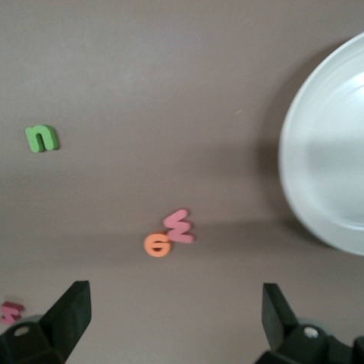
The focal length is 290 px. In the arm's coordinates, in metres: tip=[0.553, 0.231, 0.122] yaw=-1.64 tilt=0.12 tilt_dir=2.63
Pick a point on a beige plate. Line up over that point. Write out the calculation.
Beige plate: pixel (363, 227)
Spot straight below the gripper: (192, 213)
Gap right in the picture: about 0.163 m
Gap up in the picture: about -0.011 m
Picture right, in the arm's axes = (cos(yaw), sin(yaw)) = (cos(-1.64), sin(-1.64)) = (-0.069, -0.998)
Picture up, in the arm's axes = (-sin(yaw), cos(yaw)) = (0.998, -0.069)
Move = gap right * picture right + gap up * picture up = 0.163 * (-0.069, -0.998) + (-0.011) * (0.998, -0.069) = (-0.022, -0.162) m
New position = tip + move = (0.553, 0.231) + (-0.022, -0.162) = (0.531, 0.069) m
Distance to move = sqrt((-0.022)^2 + (-0.162)^2) = 0.163 m
Lined up to begin with (within 0.02 m)? 0.163 >= 0.02, so no
